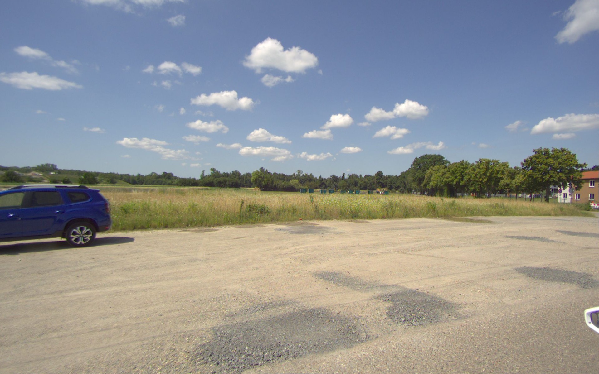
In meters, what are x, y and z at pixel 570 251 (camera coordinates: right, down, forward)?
(7.65, 1.70, 8.76)

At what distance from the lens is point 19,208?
7.76 meters

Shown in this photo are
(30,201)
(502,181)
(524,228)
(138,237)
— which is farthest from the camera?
(502,181)

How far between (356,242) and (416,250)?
1.87 meters

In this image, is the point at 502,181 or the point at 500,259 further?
the point at 502,181

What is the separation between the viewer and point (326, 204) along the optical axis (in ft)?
62.6

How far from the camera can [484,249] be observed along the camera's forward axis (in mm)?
8690

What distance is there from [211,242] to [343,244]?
3975 mm

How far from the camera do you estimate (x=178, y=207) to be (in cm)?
1478

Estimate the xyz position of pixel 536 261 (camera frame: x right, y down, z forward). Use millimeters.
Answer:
(5467, 1626, 7143)

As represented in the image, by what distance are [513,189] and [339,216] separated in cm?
6248

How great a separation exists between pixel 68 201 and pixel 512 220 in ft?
73.4

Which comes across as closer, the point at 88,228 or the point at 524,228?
the point at 88,228

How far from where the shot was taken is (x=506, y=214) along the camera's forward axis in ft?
80.1

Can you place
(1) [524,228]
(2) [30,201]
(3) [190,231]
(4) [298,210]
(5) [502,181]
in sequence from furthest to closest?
1. (5) [502,181]
2. (4) [298,210]
3. (1) [524,228]
4. (3) [190,231]
5. (2) [30,201]

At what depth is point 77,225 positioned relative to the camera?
8447 mm

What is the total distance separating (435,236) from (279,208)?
9019mm

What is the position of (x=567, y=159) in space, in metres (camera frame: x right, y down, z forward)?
(42.01, -4.47, 48.46)

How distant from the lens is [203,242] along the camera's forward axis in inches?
367

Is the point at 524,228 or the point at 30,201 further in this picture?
the point at 524,228

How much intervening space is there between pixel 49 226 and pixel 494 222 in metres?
19.4

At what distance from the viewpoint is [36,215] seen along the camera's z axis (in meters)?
7.93

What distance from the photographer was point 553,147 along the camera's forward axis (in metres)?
51.2
